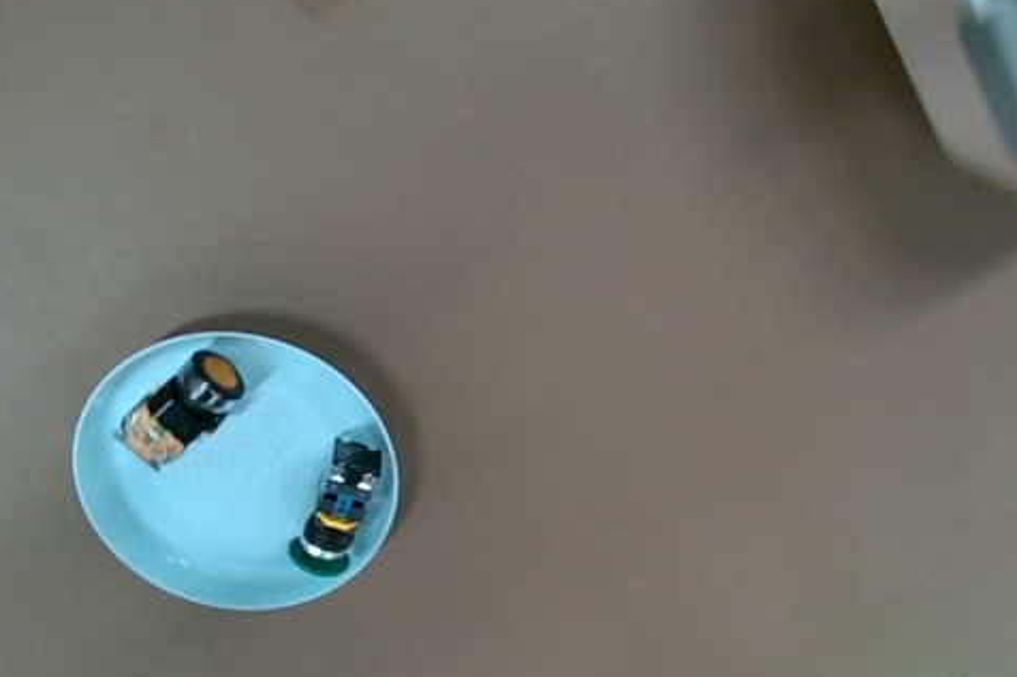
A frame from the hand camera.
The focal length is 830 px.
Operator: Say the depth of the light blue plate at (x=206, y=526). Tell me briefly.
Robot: The estimated depth of the light blue plate at (x=206, y=526) from the camera is 0.516 m.
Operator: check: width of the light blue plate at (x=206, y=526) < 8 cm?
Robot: no
